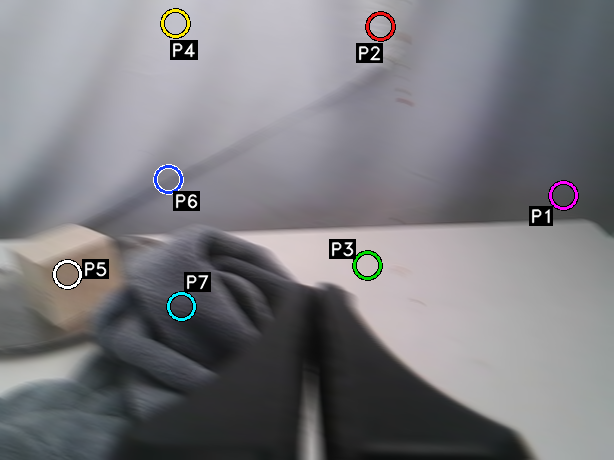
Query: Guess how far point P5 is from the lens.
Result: 20.5 inches
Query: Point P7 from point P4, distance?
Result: 25.6 inches
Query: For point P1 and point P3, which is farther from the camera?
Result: point P1
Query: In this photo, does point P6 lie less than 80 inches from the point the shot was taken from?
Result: yes
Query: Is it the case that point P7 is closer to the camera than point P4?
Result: yes
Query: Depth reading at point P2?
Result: 32.4 inches
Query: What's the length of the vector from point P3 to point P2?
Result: 17.7 inches
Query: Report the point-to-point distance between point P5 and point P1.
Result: 33.4 inches
